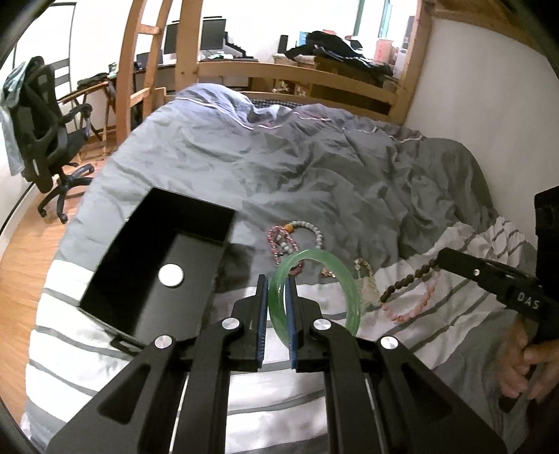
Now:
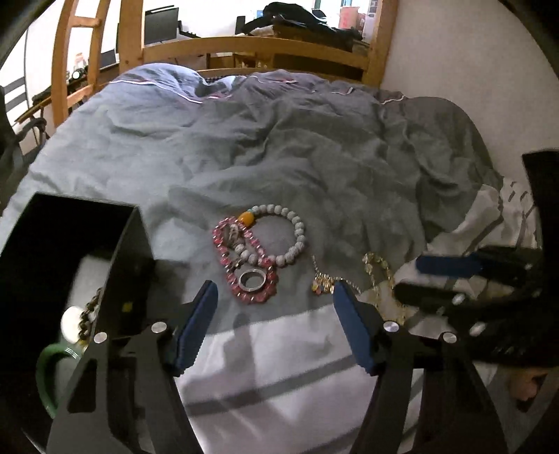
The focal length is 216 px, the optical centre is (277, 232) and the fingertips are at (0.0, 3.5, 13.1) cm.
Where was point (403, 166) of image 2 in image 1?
[396, 205]
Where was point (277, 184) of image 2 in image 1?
[308, 209]
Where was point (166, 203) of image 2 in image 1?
[240, 211]
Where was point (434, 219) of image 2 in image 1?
[411, 244]
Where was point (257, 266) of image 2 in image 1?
[292, 256]
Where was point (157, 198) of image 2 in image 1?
[234, 206]
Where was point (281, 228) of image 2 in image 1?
[308, 236]
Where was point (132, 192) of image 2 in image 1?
[215, 199]
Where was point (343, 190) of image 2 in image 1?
[350, 217]
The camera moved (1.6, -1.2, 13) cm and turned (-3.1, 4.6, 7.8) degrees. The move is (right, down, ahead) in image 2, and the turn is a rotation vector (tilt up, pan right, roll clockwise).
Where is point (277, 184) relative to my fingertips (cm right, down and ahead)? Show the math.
In image 1: (308, 209)
Lens distortion: small
Corrected for the turn = (308, 209) rotated by (3.1, -4.6, -7.8) degrees = (286, 195)
Parallax in y = 195 - 184 = 11 px
Pixels from centre = 195 - 232 = -37 px
Depth = (focal length * move down - pixels from centre * move ahead) / parallax = (216 * (-1.2) - (-37) * 13) / 11 = (-259.2 - (-481)) / 11 = 221.8 / 11 = 20.2 cm
Right of the camera = (x - centre x) * depth / focal length = (277 - 277) * 20.2 / 216 = 0.0 cm
Down from the camera = (y - centre y) * depth / focal length = (184 - 232) * 20.2 / 216 = -4.5 cm
Offset = (right, down, depth) - fingertips = (0.0, -4.5, 20.2) - (0.0, 3.5, 13.1) = (0.0, -8.0, 7.1) cm
Between the fingers? no
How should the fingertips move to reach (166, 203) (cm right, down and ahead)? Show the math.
In image 1: (240, 211)
Lens distortion: too large to triangulate
Depth by eye ≈ 17.6 cm
Right of the camera ≈ -10.0 cm
Down from the camera ≈ -2.6 cm
Offset = (right, down, depth) - fingertips = (-10.0, -2.6, 17.6) - (0.0, 3.5, 13.1) = (-10.0, -6.1, 4.5) cm
Between the fingers? no
